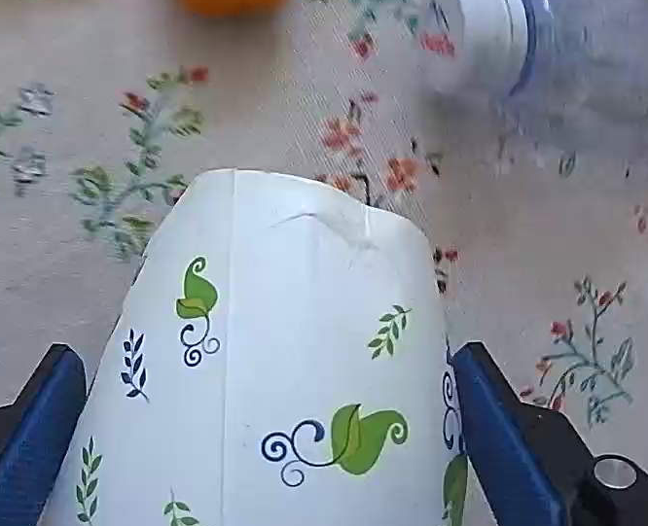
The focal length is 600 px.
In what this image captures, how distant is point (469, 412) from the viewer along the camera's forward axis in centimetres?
10.4

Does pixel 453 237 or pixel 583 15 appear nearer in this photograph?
pixel 583 15

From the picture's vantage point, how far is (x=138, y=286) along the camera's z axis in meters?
0.107

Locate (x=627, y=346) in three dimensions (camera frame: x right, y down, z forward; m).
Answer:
(0.099, 0.029, 0.177)

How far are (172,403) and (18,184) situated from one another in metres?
0.088

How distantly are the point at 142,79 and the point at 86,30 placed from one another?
0.074ft

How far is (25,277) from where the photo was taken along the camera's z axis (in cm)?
14.2

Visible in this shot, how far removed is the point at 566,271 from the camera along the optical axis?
0.568 ft

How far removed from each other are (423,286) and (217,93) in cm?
8.2

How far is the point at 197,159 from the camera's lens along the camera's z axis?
0.501 feet

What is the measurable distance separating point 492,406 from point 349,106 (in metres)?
0.096

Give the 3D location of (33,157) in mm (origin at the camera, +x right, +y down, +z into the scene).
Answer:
(-76, -27, 143)

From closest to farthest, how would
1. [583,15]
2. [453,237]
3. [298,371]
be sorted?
[298,371], [583,15], [453,237]

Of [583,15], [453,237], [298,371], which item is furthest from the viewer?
[453,237]

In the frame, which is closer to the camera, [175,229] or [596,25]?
[175,229]

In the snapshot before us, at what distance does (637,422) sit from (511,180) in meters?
0.093

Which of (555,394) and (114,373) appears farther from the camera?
(555,394)

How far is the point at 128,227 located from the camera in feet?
0.486

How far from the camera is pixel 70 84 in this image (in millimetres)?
146

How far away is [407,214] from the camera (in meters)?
0.163

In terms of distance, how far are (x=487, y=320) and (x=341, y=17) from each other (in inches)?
3.79

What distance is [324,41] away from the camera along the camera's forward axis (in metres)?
0.161

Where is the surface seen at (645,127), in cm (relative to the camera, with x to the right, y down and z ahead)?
(10.9, -4.2, 17.8)
